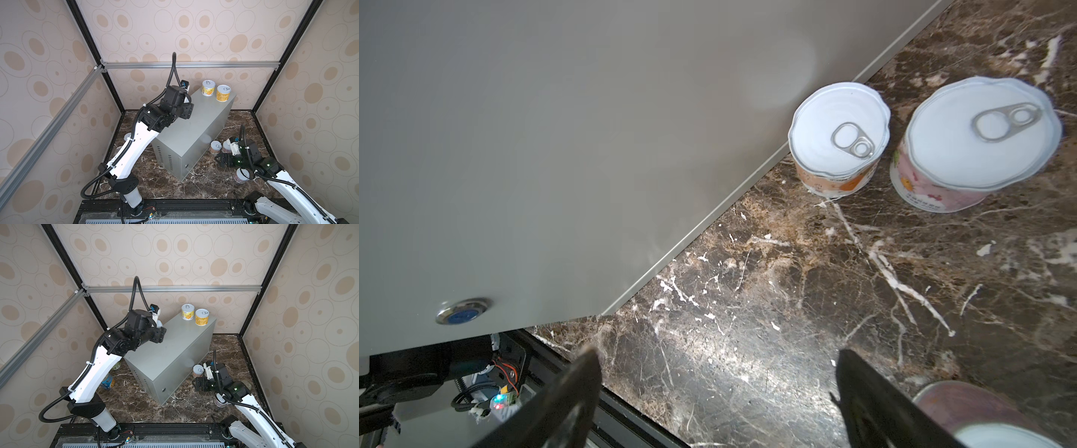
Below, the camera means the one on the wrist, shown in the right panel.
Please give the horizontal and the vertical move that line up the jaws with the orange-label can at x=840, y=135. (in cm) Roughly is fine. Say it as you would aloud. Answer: right: ten centimetres and up: five centimetres
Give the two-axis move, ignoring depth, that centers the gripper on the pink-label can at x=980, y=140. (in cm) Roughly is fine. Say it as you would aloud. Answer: right: seventeen centimetres and up: six centimetres
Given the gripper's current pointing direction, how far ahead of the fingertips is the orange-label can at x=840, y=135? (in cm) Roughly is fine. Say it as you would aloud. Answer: fourteen centimetres
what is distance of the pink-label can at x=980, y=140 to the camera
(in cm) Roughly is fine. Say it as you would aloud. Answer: sixteen centimetres
